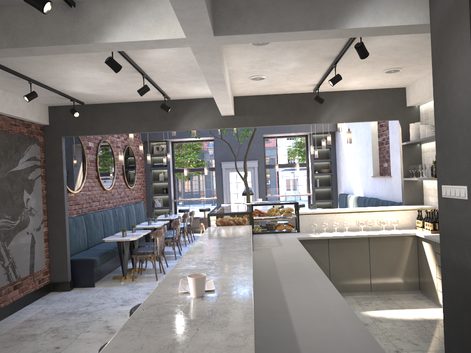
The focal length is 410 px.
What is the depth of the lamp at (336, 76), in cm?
475.1
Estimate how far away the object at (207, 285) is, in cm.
200.0
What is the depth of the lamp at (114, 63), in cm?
374.0
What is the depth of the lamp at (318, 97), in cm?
594.5
